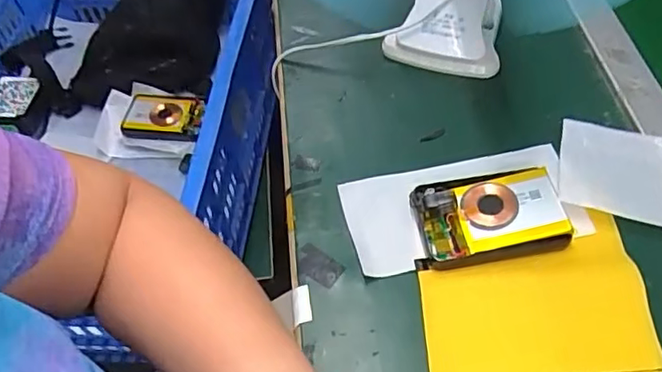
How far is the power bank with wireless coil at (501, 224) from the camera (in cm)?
42.1
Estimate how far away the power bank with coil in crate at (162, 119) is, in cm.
74.5
